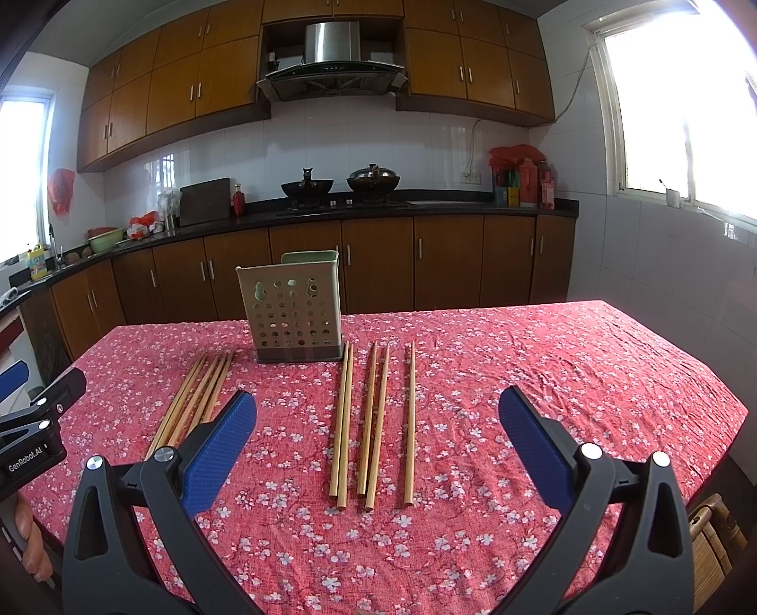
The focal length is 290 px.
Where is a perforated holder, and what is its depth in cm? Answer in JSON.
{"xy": [293, 297], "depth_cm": 36.2}
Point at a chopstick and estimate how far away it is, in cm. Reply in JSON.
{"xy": [382, 391], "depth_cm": 32.9}
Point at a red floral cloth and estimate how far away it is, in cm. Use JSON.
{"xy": [621, 387], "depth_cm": 28.5}
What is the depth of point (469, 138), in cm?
185.4
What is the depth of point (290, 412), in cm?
30.0
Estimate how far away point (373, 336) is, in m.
0.472
